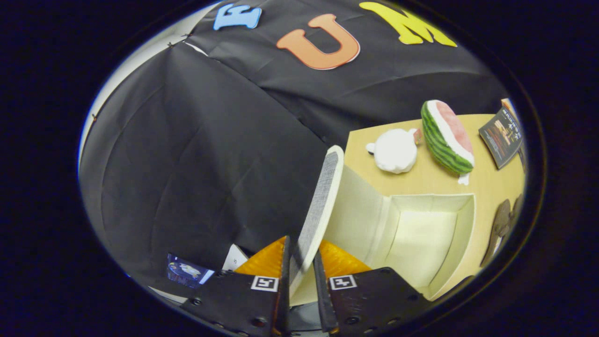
**Question:** Can you tell how far the black cloth wall located at 201,164 is from the camera?
**Answer:** Roughly 61.9 cm from the viewpoint.

**Question:** What is the depth value of the white soft toy located at 396,150?
**Answer:** I'd say 38.8 cm.

**Question:** Is point 241,99 farther from the camera than point 239,216, or is it the other way around?
**Answer:** Point 239,216 is further away.

**Question:** Is point 303,200 further away from the camera than point 227,205? Write 1 for yes and 0 for no.
**Answer:** 1

